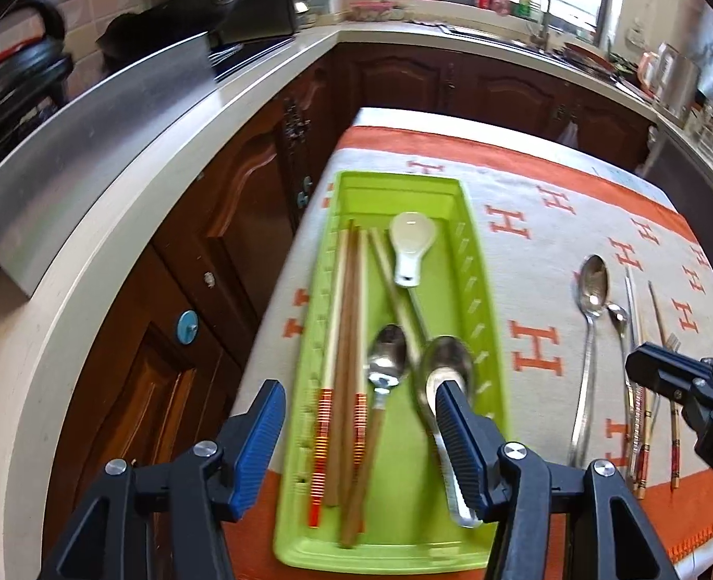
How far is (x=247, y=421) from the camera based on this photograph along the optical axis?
0.294 ft

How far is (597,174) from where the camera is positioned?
412 mm

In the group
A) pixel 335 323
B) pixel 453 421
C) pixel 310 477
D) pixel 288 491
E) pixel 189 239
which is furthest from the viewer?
pixel 189 239

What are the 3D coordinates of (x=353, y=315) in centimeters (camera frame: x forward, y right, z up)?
(23.5, -0.2, -1.9)

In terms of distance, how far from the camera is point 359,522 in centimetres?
15.0

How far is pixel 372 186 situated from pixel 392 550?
0.955ft

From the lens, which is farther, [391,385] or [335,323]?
[335,323]

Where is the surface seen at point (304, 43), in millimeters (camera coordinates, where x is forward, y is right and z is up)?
(538, -111, 537)

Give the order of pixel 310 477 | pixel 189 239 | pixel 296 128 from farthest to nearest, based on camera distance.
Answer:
1. pixel 296 128
2. pixel 189 239
3. pixel 310 477

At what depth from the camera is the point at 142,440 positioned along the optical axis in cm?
23.7

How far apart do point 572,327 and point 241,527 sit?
11.82 inches

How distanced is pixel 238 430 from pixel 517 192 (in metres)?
0.389

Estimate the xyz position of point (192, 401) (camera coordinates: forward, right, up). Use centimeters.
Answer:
(32.8, -19.6, -13.1)

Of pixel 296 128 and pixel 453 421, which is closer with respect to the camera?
pixel 453 421

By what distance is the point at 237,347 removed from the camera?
0.453 m

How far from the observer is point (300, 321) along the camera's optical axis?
0.789 ft

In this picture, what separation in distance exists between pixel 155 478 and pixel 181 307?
0.275 metres

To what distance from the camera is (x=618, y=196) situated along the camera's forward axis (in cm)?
37.3

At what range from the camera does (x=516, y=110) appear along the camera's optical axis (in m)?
0.786

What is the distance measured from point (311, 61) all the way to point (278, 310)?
0.560 m

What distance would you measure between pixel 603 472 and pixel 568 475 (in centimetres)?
1.1

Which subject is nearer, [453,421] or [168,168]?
[453,421]

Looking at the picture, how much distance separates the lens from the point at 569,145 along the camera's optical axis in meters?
0.805
